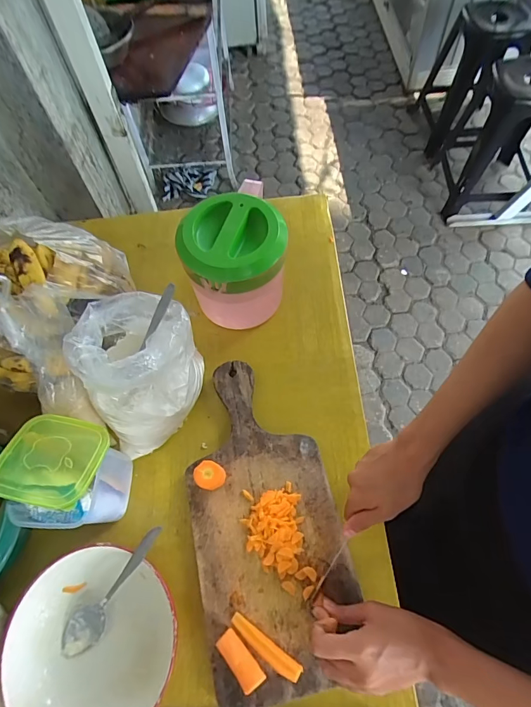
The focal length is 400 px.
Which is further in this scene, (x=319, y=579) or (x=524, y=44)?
(x=524, y=44)

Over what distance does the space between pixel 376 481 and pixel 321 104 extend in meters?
2.14

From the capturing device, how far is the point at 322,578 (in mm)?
429

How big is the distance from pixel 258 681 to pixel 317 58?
2636 mm

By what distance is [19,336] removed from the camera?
17.58 inches

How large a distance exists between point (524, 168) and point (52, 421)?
2183mm

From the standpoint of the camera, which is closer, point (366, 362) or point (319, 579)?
point (319, 579)

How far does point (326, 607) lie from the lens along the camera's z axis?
1.360 ft

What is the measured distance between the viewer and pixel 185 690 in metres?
0.41

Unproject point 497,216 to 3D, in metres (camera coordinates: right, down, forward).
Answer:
(0.927, -0.548, 1.585)

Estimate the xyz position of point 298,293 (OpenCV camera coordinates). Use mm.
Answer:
(51, -91, 607)

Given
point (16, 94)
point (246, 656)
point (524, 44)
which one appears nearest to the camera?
point (246, 656)

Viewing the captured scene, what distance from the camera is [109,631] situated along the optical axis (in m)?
0.43

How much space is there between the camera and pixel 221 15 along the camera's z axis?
5.369ft

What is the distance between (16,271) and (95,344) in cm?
16.2

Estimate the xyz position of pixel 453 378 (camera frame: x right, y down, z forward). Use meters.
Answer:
(0.177, 0.024, 0.372)

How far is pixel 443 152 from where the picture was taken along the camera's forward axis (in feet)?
5.93

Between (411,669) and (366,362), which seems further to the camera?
(366,362)

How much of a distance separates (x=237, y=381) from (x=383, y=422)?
0.89 metres

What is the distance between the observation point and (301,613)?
42.2 cm

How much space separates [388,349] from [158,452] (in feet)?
3.48

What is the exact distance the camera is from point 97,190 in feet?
3.18

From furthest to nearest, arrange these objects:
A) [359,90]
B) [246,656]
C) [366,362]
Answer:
[359,90]
[366,362]
[246,656]
